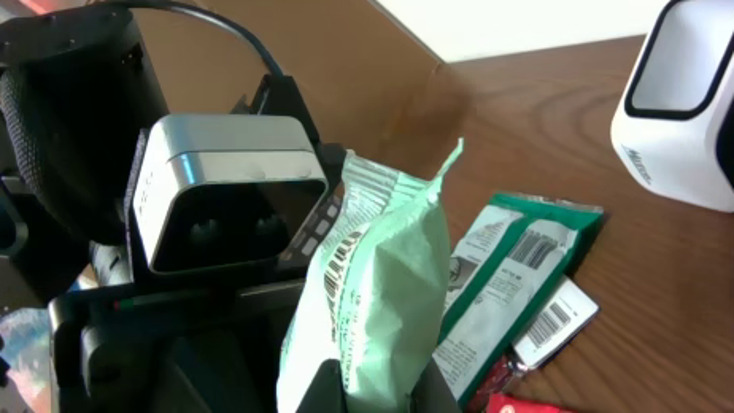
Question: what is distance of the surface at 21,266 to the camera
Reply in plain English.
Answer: The photo places the surface at 21,266 at a depth of 21.9 centimetres.

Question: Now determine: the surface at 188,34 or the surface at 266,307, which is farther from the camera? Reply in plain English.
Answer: Of the surface at 188,34 and the surface at 266,307, the one with the larger depth is the surface at 188,34.

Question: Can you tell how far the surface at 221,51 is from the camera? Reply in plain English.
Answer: From where the picture was taken, the surface at 221,51 is about 102.3 centimetres away.

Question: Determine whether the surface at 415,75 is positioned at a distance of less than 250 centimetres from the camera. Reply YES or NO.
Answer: YES

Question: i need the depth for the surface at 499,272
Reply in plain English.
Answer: The surface at 499,272 appears at a camera distance of 42.7 centimetres.

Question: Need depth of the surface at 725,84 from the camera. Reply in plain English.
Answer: The camera is separated from the surface at 725,84 by 28.1 centimetres.

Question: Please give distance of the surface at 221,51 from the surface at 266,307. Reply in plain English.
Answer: The surface at 266,307 lies at a distance from the surface at 221,51 of about 95.1 centimetres.

